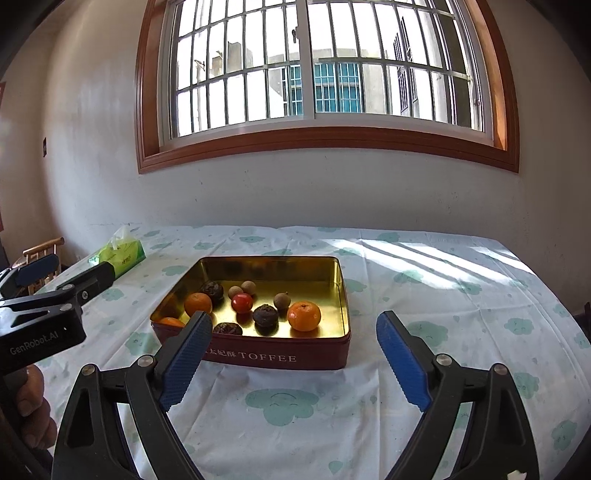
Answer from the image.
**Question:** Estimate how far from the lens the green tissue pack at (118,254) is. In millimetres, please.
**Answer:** I'd estimate 416 millimetres.

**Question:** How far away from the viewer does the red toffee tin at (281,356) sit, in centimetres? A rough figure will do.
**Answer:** The camera is 21 centimetres from the red toffee tin at (281,356).

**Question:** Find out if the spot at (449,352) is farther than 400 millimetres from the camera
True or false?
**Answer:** False.

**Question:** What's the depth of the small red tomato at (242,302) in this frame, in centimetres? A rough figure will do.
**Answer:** It's roughly 30 centimetres from the lens.

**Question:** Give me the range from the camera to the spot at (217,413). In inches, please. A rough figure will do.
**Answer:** Somewhere near 7 inches.

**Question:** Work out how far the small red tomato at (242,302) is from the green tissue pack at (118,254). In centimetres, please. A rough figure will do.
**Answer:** Roughly 36 centimetres in a straight line.

